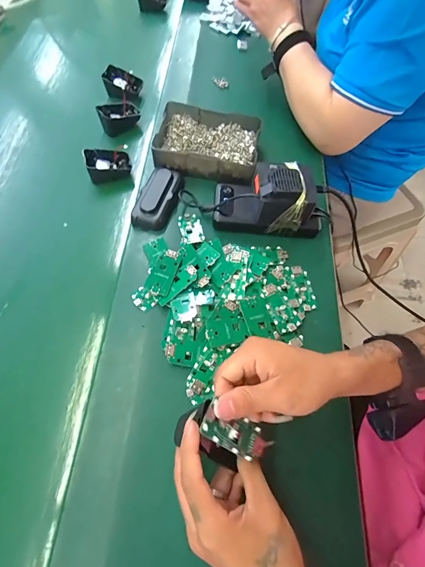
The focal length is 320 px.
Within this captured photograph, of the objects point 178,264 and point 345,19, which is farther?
point 345,19

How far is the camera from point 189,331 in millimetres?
383

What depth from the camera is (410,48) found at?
1.321ft

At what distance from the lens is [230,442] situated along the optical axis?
0.863 ft

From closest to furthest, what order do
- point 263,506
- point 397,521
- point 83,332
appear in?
point 263,506 < point 397,521 < point 83,332

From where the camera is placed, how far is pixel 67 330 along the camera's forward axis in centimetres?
96.4

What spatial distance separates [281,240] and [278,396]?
0.837 feet

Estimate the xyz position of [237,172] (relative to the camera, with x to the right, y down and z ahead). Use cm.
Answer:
(3.8, -16.7, 47.5)

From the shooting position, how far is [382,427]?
1.048 ft

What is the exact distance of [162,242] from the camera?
442mm

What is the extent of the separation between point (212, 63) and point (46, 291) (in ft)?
2.416

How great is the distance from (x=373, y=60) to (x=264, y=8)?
22.3cm

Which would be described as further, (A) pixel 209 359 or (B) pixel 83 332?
(B) pixel 83 332

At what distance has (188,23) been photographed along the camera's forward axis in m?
0.737

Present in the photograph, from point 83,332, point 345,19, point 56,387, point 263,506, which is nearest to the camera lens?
point 263,506

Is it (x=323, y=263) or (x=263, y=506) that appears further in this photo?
(x=323, y=263)

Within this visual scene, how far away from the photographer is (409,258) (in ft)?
4.194

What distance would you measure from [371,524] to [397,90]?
0.563 meters

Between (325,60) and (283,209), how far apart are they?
31.2 centimetres

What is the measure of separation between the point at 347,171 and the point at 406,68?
0.215 m

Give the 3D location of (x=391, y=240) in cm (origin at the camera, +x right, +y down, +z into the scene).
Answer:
(47.4, -11.5, 83.4)

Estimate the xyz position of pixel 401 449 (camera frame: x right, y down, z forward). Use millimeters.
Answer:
(233, 205, 390)

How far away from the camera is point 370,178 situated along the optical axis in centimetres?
62.0
